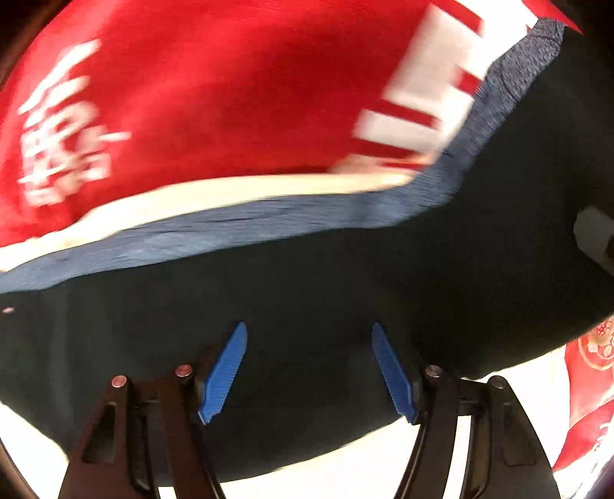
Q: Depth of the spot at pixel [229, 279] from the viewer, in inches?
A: 6 inches
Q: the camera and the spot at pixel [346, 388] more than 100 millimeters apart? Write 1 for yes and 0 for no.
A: 1
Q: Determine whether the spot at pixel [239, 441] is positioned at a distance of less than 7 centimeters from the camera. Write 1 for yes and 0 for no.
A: 0
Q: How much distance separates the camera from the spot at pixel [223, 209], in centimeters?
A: 16 centimeters
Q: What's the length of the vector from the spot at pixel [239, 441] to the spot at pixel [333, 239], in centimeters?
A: 15 centimeters
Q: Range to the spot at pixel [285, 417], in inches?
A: 5 inches
